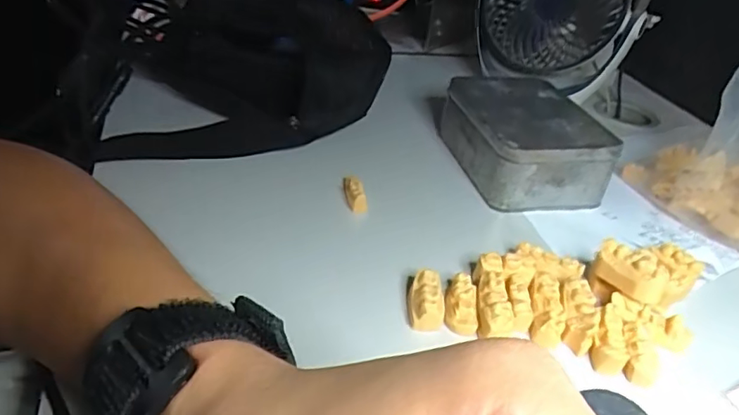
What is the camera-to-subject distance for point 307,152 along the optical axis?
0.437 m

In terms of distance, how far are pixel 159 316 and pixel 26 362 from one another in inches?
8.23

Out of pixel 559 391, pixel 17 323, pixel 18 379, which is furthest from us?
pixel 18 379

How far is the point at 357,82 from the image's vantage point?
441 millimetres

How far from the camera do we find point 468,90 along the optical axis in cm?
43.3

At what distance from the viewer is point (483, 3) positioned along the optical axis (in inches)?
21.38

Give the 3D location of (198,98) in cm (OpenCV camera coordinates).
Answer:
(-14.4, -9.2, 47.0)

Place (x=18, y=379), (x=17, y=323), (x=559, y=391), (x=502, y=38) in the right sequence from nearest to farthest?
(x=559, y=391) → (x=17, y=323) → (x=18, y=379) → (x=502, y=38)

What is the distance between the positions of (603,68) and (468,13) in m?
0.187

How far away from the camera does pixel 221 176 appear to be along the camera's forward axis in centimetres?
42.4

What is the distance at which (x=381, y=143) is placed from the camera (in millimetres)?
462

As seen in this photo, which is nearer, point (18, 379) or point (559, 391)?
point (559, 391)

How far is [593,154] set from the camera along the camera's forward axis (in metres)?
0.381

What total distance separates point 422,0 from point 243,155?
0.337 m

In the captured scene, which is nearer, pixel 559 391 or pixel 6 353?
pixel 559 391

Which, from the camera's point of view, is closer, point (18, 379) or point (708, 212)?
point (18, 379)

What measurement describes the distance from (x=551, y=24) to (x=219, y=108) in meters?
0.313

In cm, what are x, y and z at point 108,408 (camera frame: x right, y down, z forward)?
(-6.7, 5.1, 14.3)

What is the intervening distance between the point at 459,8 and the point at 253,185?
1.101 feet

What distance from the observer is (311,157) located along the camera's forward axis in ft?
1.449

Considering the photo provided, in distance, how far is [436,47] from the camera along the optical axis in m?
0.640

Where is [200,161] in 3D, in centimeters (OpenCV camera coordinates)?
(-12.0, -3.3, 39.8)

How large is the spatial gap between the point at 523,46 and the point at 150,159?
0.358 m
